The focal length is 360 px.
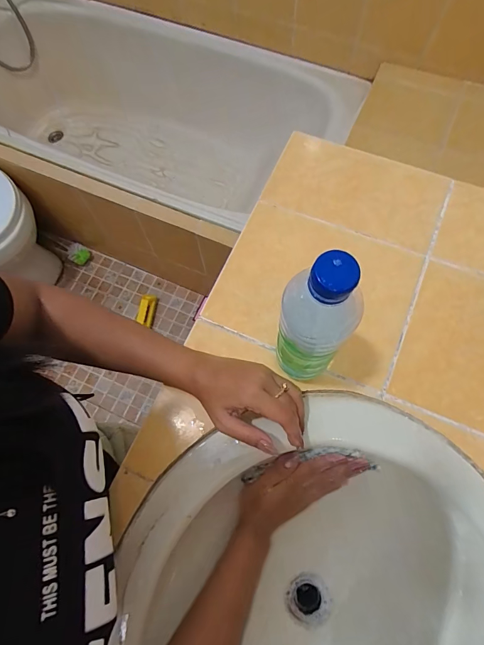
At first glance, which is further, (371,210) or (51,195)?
(51,195)

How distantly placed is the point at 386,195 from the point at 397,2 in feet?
2.84

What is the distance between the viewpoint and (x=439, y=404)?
1.404 feet

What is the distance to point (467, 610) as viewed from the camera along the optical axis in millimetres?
371

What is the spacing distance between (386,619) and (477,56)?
1365 mm

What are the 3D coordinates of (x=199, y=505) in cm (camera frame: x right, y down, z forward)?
(-4.9, 21.0, 41.3)

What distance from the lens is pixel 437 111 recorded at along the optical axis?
103.2cm

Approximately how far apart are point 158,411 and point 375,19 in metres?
1.27

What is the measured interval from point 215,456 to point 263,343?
0.15 meters

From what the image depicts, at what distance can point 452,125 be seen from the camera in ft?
3.35

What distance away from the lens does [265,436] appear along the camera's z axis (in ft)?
1.23

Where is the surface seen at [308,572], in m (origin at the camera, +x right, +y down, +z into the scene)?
(0.094, 0.353, 0.503)

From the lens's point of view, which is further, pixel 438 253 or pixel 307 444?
pixel 438 253

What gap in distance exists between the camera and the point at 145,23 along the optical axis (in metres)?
1.46

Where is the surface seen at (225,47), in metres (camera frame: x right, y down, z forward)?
(-0.062, -1.002, 1.353)

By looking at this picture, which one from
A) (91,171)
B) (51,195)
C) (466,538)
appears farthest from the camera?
(51,195)

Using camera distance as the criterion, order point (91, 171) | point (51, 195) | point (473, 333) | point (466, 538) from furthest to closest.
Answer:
point (51, 195) → point (91, 171) → point (473, 333) → point (466, 538)

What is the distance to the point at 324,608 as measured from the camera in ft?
1.60

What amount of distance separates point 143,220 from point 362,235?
2.624 ft

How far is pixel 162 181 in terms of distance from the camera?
1.61 metres

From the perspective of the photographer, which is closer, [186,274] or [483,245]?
[483,245]

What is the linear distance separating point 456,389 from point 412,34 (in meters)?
1.13

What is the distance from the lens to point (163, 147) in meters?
1.66
